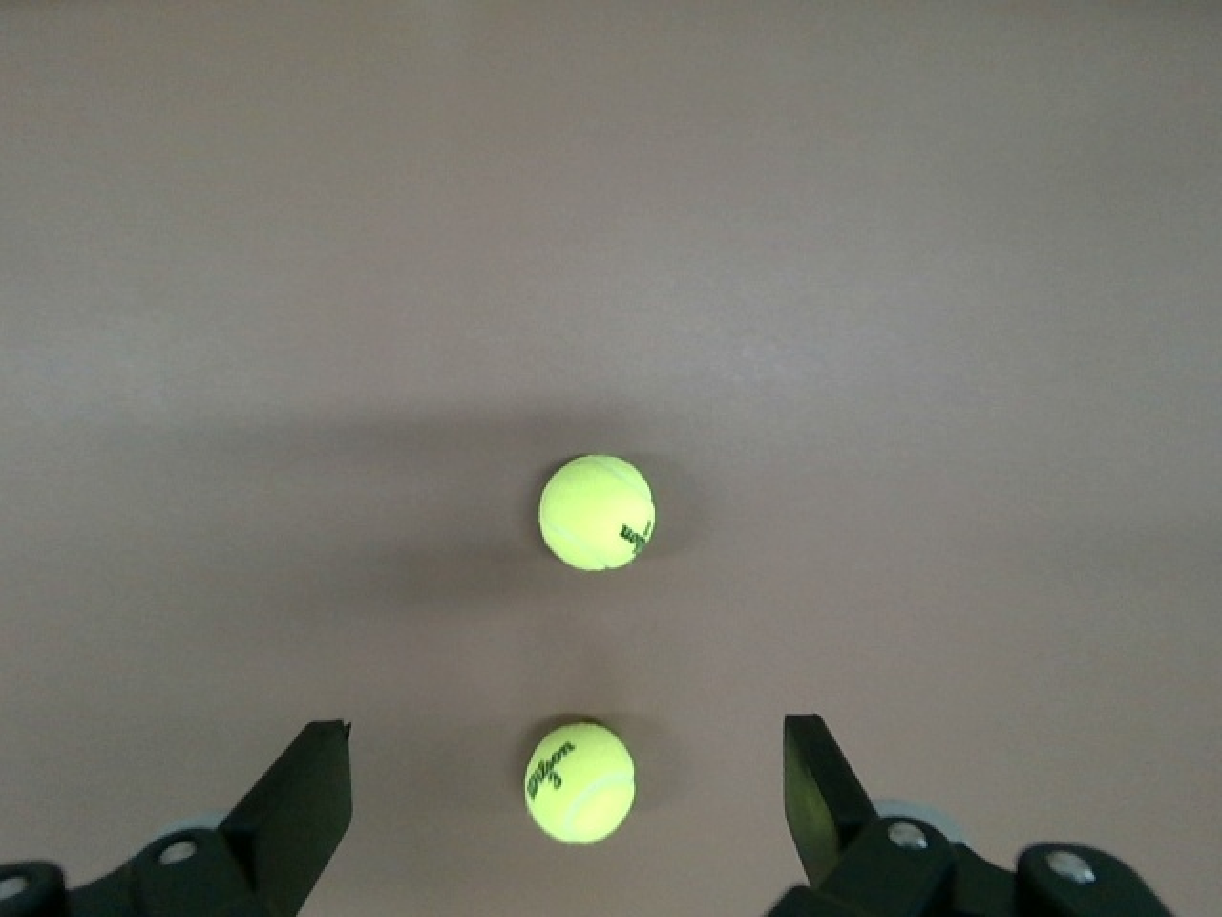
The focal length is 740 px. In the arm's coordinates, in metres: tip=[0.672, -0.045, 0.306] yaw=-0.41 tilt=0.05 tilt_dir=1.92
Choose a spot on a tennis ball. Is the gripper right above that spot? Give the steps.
Tennis ball: at (596, 507)
Spot straight below the gripper: (607, 532)
Offset right in the picture ≈ -0.006 m
Offset up in the picture ≈ 0.014 m
Picture right, in the arm's axes = (cos(yaw), sin(yaw)) = (cos(-0.41), sin(-0.41)) = (0.917, -0.399)
Picture up, in the arm's axes = (-sin(yaw), cos(yaw)) = (0.399, 0.917)
Move = offset right * picture right + offset up * picture up = -0.006 * (0.917, -0.399) + 0.014 * (0.399, 0.917) = (0.000, 0.015) m
Goal = tip + move = (0.672, -0.045) + (0.000, 0.015) = (0.672, -0.030) m
Length of the move = sqrt(0.000^2 + 0.015^2) = 0.015 m
Lined up (within 0.02 m)? 0.015 < 0.02, so yes
